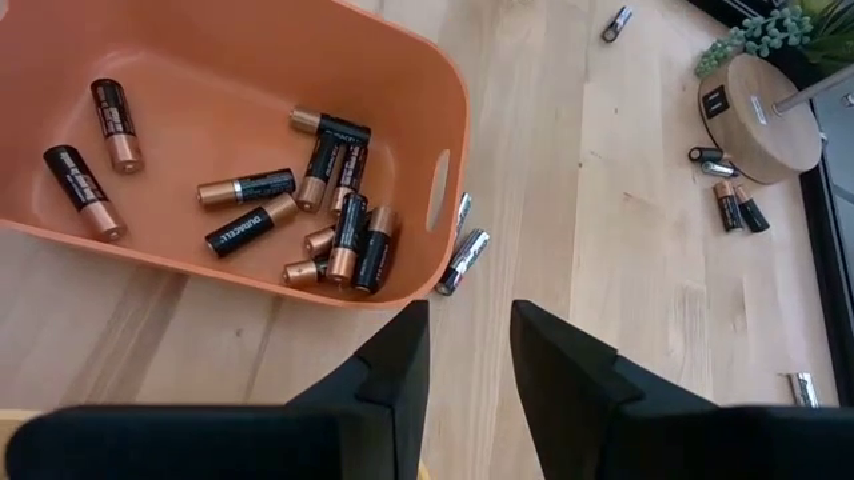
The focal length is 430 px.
- required lateral move for the dark coppery-ended battery at (70,168): left
- hand-cam up/down offset from the tool axis to the dark coppery-ended battery at (70,168) (cm; count down as positive): -2
- alignment offset from the tool axis to the orange tray at (218,62) (cm; count right and down as positive): [-13, -7]
- axial distance tip to the orange tray at (218,62) (cm): 17
